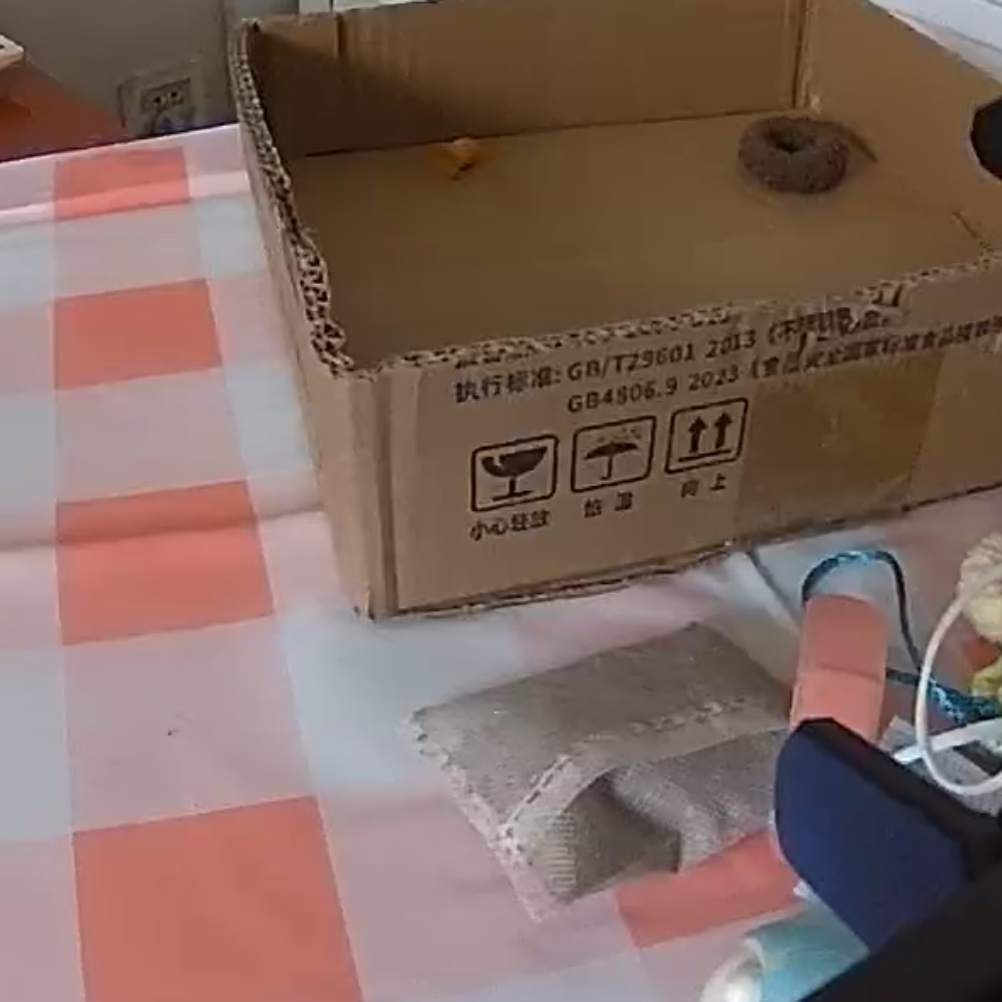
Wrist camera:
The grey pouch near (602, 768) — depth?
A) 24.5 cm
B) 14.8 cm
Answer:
A
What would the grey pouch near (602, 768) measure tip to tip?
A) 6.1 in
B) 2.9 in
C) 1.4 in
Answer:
B
